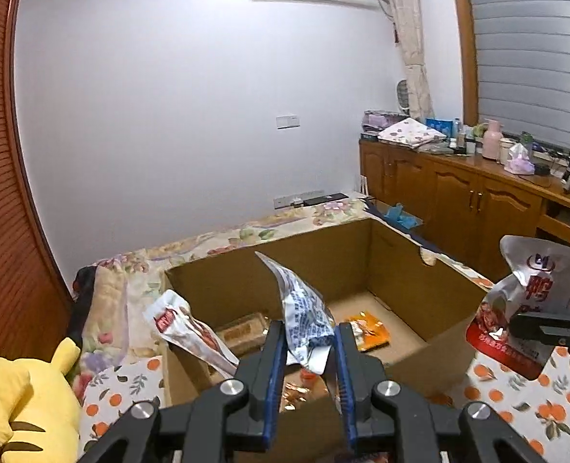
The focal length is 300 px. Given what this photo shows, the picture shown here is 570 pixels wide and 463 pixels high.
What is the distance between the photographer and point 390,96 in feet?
7.229

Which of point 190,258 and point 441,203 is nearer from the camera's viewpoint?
point 190,258

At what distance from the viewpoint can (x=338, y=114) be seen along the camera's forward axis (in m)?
2.140

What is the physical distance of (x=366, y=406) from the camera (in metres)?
0.069

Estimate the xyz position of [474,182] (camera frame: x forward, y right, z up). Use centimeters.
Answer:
(131.7, 97.8, 27.4)

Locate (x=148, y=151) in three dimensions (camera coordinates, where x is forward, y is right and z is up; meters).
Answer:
(1.781, -0.914, 0.539)

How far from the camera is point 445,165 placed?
58.58 inches

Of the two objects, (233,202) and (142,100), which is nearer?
(142,100)

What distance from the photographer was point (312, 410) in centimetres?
17.4

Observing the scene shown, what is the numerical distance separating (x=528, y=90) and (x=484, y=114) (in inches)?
15.47

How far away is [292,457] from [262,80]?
208.1cm

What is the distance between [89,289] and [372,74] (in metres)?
2.347

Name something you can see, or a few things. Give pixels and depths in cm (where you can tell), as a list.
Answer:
- open cardboard box (437,325): 31.8 cm
- orange-print bedsheet (552,421)
- orange packet (366,328): 36.7 cm
- yellow plush toy (30,416)
- brown packet (241,331): 37.9 cm

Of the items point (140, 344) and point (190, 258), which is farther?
point (190, 258)

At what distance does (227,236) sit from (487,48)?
1977 mm

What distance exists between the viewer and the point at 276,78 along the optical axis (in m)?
1.886

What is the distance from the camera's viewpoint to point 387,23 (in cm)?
193.7

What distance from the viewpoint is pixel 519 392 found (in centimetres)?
23.0
